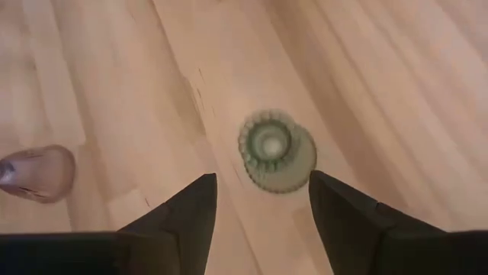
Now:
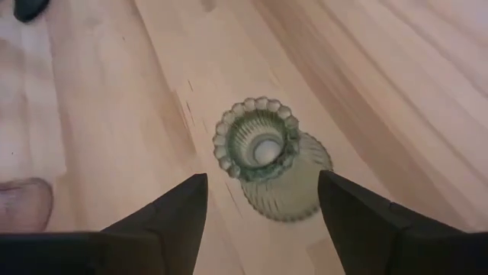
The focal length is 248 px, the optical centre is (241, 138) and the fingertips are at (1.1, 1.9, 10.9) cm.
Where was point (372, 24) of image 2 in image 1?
[362, 38]
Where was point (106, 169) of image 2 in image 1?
[124, 143]
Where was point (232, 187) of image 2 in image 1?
[236, 164]
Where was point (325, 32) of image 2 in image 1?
[323, 40]
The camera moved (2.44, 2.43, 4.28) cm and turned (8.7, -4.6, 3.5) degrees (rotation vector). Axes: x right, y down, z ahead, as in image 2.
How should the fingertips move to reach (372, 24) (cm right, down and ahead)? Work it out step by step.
In image 1: (362, 38)
Lens distortion: small
Without the rotation = (362, 38) rotated by (-8.7, 4.6, -3.5) degrees = (375, 69)
Disparity in y = 69 - 24 = 45 px
Pixels from centre = 69 - 138 = -69 px
Depth = (focal length × move down - pixels from centre × move ahead) / disparity = (248 × 2.43 - (-69) × 4.28) / 45 = (602.64 - (-295.32)) / 45 = 897.96 / 45 = 20.0 cm
Right of the camera ≈ 10.7 cm
Down from the camera ≈ -9.3 cm
Offset = (right, down, depth) - fingertips = (10.7, -9.3, 20.0) - (1.1, 1.9, 10.9) = (9.6, -11.2, 9.1) cm
Would the fingertips close on that exact spot? no
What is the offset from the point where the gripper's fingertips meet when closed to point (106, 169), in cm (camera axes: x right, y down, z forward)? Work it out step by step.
In image 1: (124, 143)
Lens distortion: small
Without the rotation = (124, 143) rotated by (-8.7, 4.6, -3.5) degrees = (147, 187)
Disparity in x = 147 - 106 = 41 px
Pixels from centre = 147 - 241 = -94 px
Depth = (focal length × move right - pixels from centre × move ahead) / disparity = (248 × 2.44 - (-94) × 4.28) / 41 = (605.12 - (-402.32)) / 41 = 1007.44 / 41 = 24.6 cm
Right of the camera = (x - centre x) × depth / focal length = (106 - 241) × 24.6 / 248 = -13.4 cm
Down from the camera = (y - centre y) × depth / focal length = (169 - 138) × 24.6 / 248 = 3.1 cm
Offset = (right, down, depth) - fingertips = (-13.4, 3.1, 24.6) - (1.1, 1.9, 10.9) = (-14.5, 1.2, 13.7) cm
Would the fingertips close on that exact spot? no
